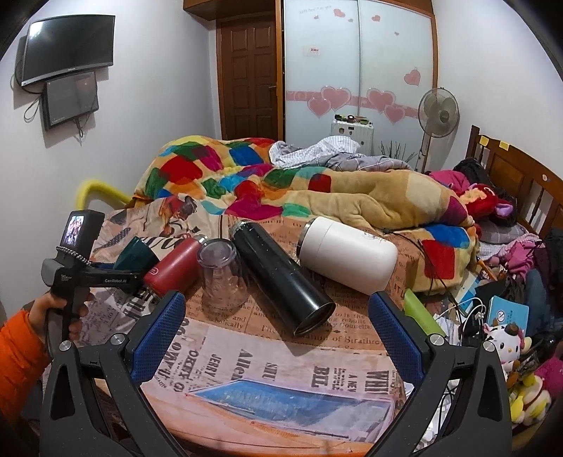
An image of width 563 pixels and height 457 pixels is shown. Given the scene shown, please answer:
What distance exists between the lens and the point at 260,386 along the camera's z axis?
0.211 meters

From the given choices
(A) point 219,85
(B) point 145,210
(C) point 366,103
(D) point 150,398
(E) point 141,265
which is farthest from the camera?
(A) point 219,85

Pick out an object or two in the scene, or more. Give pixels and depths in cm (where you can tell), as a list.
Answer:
- white tumbler (347, 258): 27.8 cm
- upside-down clear glass (222, 274)
- black flask (282, 274): 27.0 cm
- colourful quilt (282, 186): 79.1 cm

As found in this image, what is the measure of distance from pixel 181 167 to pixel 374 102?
184.6 cm

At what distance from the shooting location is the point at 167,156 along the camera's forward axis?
0.809 m

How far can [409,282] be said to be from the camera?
45.3 cm

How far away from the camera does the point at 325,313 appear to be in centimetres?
26.0

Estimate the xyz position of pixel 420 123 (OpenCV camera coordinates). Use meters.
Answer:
(1.128, -0.849, 1.249)

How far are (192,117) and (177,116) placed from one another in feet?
1.014

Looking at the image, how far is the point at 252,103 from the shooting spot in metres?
2.436

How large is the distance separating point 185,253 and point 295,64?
208.9 centimetres

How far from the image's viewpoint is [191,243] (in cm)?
32.7

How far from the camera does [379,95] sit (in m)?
1.573

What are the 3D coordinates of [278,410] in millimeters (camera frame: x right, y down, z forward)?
(4, 201, 186)

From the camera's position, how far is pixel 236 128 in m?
2.679

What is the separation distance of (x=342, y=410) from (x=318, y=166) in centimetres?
78.3

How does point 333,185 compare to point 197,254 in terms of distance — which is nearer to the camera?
point 197,254

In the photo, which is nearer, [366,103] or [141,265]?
[141,265]
